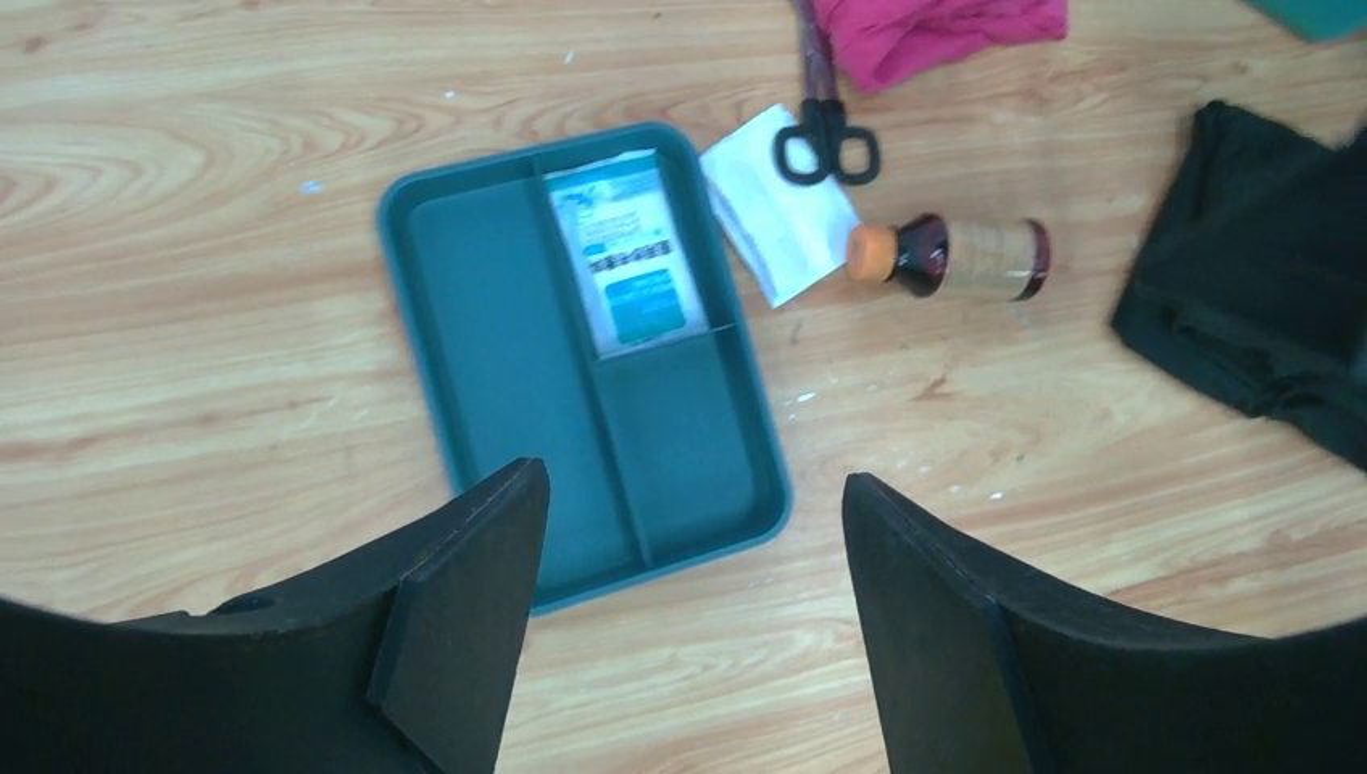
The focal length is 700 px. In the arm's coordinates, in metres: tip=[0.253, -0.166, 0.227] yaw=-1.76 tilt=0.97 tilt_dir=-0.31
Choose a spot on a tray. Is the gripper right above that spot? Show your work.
Tray: at (642, 423)
Spot straight below the gripper: (629, 465)
Gap right in the picture ≈ 0.006 m
Gap up in the picture ≈ 0.022 m
Picture right, in the arm's axes = (cos(yaw), sin(yaw)) = (cos(-1.76), sin(-1.76)) = (-0.188, -0.982)
Picture up, in the arm's axes = (-sin(yaw), cos(yaw)) = (0.982, -0.188)
Move = gap right × picture right + gap up × picture up = 0.006 × (-0.188, -0.982) + 0.022 × (0.982, -0.188) = (0.020, -0.010) m
New position = tip + move = (0.253, -0.166) + (0.020, -0.010) = (0.273, -0.176) m
Distance to move = √(0.020² + (-0.010)²) = 0.022 m
Lined up (within 0.02 m)? 0.022 ≥ 0.02, so no
